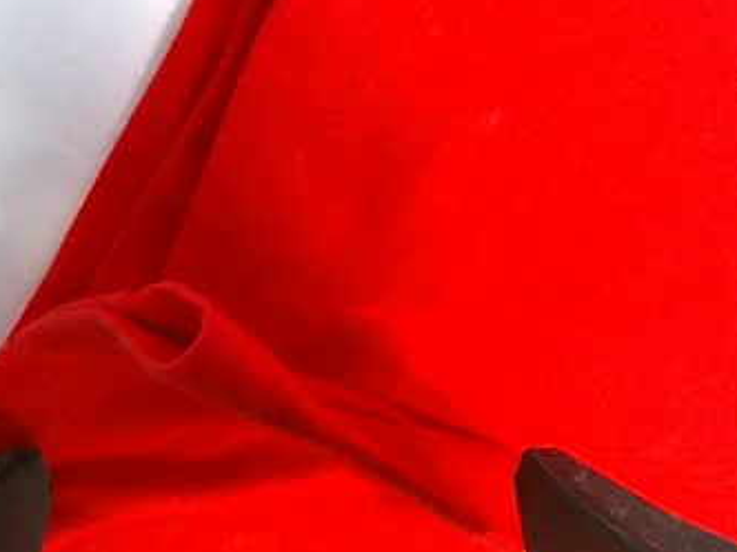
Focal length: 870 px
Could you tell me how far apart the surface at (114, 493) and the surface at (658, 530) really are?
10 centimeters.
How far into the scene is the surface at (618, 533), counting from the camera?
10 centimeters.
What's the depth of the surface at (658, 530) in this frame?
10 centimeters.
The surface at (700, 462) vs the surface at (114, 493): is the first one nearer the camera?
No.
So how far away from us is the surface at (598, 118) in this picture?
17 centimeters.
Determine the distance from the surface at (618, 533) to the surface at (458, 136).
8 centimeters.
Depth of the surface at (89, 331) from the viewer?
13 centimeters.
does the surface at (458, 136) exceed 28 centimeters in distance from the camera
No.
